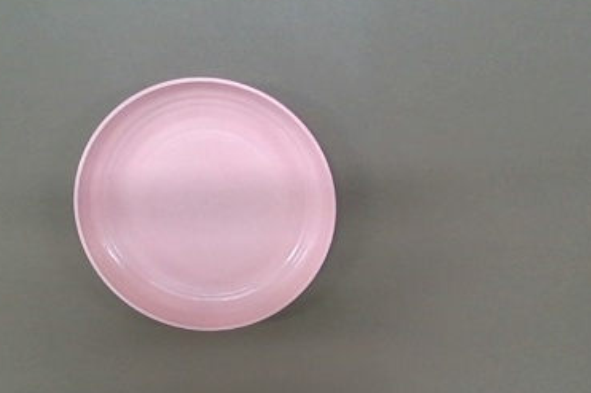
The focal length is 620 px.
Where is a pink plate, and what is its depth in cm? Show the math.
Position in the image: (206, 191)
Edges: (75, 204), (335, 204)
Size in the image = 335 - 75 = 260 px
Real size ~ 19.5 cm
Distance from the camera = focal length * real size / size in the image = 620 * 19.5 / 260 = 46.5 cm
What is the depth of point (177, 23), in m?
0.444
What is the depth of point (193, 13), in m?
0.443
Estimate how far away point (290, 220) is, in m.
0.488
